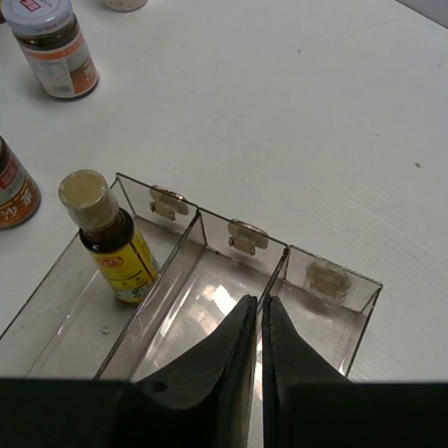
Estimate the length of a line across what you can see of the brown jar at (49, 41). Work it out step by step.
Actual size ≈ 5.8 cm
Opposite edges: (25, 54), (79, 27)
Apparent size = √((79 − 25)² + (54 − 27)²) = 60 px
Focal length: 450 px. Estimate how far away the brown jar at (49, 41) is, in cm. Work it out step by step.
Distance from the camera = focal length × actual size ÷ apparent size = 450 × 5.8 ÷ 60 = 43.5 cm
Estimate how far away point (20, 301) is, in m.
0.386
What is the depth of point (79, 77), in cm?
46.8
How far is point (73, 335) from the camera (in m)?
0.376
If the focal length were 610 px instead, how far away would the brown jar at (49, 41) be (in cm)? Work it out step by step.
Distance from the camera = focal length × actual size ÷ apparent size = 610 × 5.8 ÷ 60 = 59.0 cm
